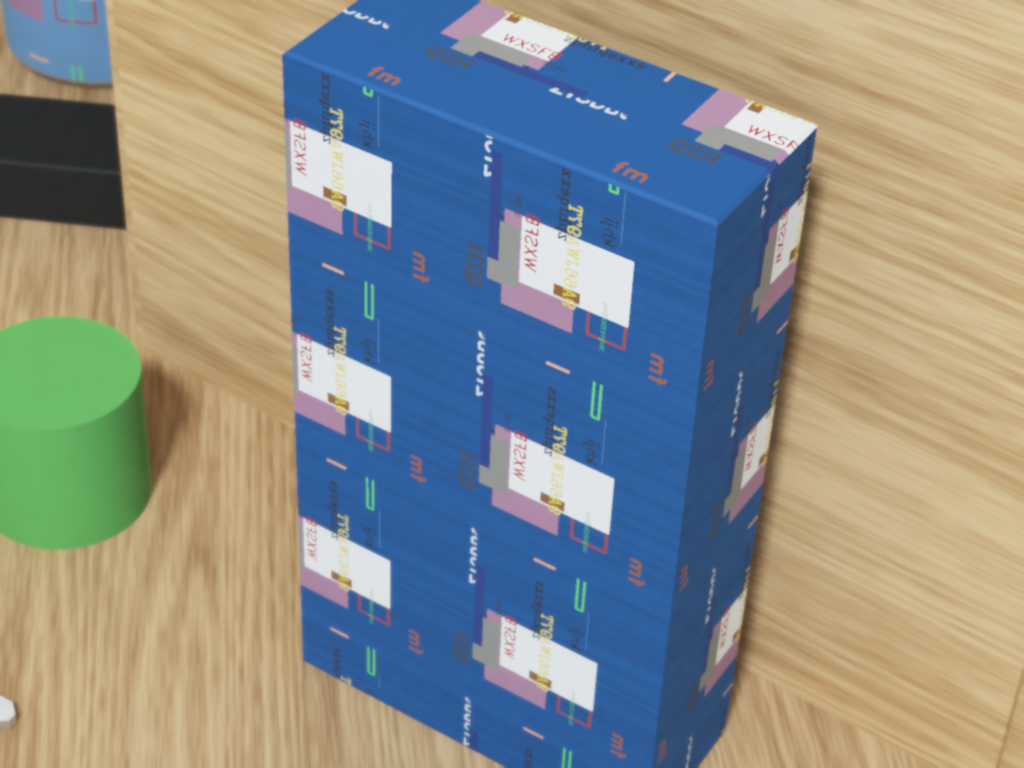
### How far does the camera sit from the cylinder at pixel (x=70, y=433) in meters? Round it. Return JSON.
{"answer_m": 0.53}

### Check which of the point at (x=66, y=506) and the point at (x=356, y=254) is farther from the camera. Return JSON.
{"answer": "point at (x=66, y=506)"}

### How far does the camera sit from the box at pixel (x=531, y=376) in meters? Round it. Return JSON.
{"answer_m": 0.43}

### What distance is there between the point at (x=339, y=615) and the cylinder at pixel (x=70, y=433) in meters? Round it. Return JSON.
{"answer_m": 0.08}

### What's the depth of the point at (x=618, y=423) in this frame in meters? Round it. Return JSON.
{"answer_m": 0.42}

### How far back from the lens is the point at (x=111, y=567) in meters? Round it. Return JSON.
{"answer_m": 0.55}

### What's the camera depth reading for the point at (x=339, y=615) in meters? Round it. Return JSON.
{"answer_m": 0.51}

### distance from the point at (x=69, y=540) to the point at (x=446, y=352) in meters? Round it. Return JSON.
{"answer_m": 0.16}

